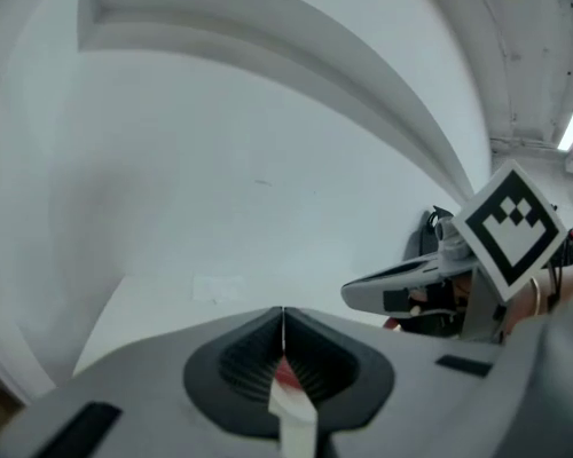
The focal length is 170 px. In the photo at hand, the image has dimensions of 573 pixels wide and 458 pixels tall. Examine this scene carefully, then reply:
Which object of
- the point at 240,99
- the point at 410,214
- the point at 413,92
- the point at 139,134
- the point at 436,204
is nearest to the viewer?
the point at 139,134

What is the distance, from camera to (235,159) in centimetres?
39.7

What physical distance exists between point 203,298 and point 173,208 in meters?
0.22

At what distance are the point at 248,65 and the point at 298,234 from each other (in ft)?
1.64

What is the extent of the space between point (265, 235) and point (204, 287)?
0.21m

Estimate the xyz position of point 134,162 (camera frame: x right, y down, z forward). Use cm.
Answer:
(-33.8, -14.7, 29.4)

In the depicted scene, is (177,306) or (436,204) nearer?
(177,306)

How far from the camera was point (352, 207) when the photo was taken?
2.024 feet

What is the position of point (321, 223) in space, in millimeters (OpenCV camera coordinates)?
(117, -17, 569)

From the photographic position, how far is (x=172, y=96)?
11.37 inches

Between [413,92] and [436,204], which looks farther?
[436,204]

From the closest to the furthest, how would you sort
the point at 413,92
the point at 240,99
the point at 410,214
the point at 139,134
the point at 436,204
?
the point at 139,134 → the point at 240,99 → the point at 413,92 → the point at 410,214 → the point at 436,204

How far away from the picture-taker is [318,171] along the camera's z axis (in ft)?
1.68

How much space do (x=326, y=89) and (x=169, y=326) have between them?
728 millimetres

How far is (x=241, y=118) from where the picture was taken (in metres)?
0.37

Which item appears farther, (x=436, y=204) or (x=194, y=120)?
(x=436, y=204)

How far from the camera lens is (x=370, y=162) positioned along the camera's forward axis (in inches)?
23.73

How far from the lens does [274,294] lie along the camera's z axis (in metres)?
0.43

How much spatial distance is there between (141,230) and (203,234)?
15.1 cm

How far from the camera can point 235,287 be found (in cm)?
42.1

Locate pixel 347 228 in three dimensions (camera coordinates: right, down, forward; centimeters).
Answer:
(23.2, -0.1, 63.4)

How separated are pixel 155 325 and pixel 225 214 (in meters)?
0.29

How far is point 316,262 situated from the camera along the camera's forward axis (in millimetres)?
605
